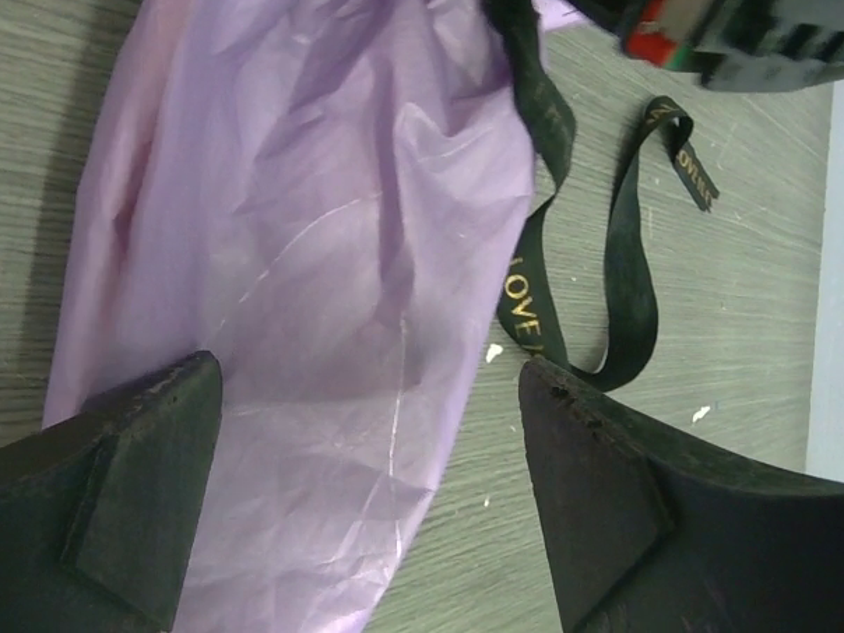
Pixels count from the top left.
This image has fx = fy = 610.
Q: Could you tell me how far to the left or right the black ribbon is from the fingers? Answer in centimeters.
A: Right by 6.5 cm
